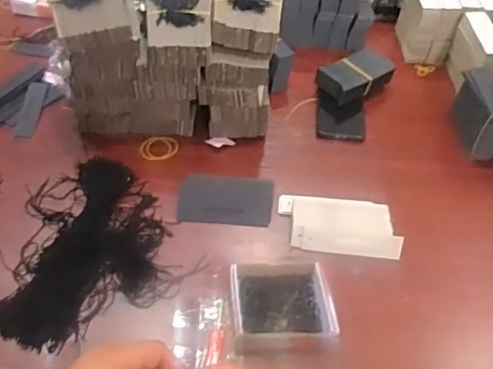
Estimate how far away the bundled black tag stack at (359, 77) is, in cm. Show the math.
Endpoints: (321, 92), (392, 62)
True size ~ 13.4 cm
Size in pixels = sqrt((392 - 321)**2 + (92 - 62)**2) = 77 px
Focal length ~ 510 px
Distance = focal length * true size / size in pixels = 510 * 13.4 / 77 = 88.8 cm
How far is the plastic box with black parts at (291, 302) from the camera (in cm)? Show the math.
Endpoints: (231, 309), (335, 309)
True size ~ 12.3 cm
Size in pixels = 335 - 231 = 104 px
Distance = focal length * true size / size in pixels = 510 * 12.3 / 104 = 60.3 cm
